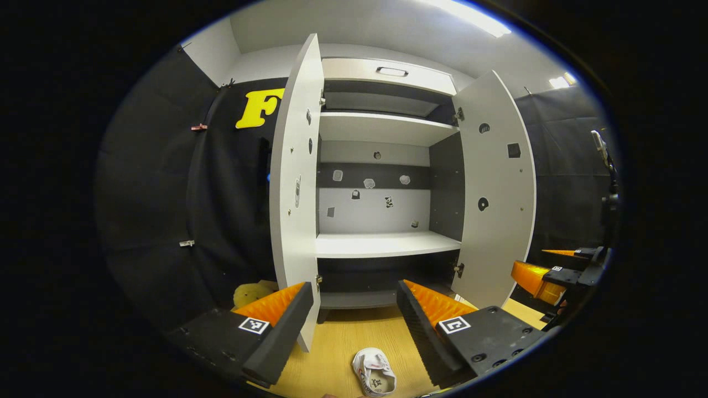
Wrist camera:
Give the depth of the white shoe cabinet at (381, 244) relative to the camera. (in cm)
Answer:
54.5
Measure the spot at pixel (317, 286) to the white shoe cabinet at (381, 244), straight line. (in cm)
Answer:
24.9
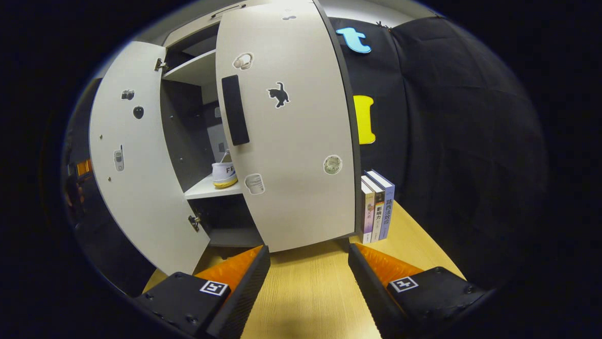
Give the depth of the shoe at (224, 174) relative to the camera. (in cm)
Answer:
38.4
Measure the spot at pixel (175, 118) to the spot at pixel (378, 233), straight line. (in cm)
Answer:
82.7
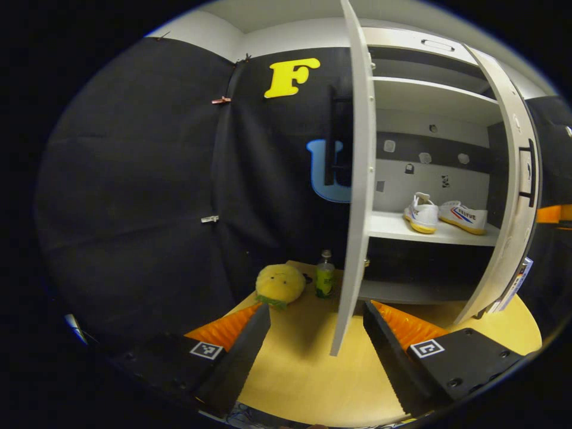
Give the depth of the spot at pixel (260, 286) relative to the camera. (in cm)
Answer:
57.8
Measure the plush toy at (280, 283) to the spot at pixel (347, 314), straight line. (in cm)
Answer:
38.6
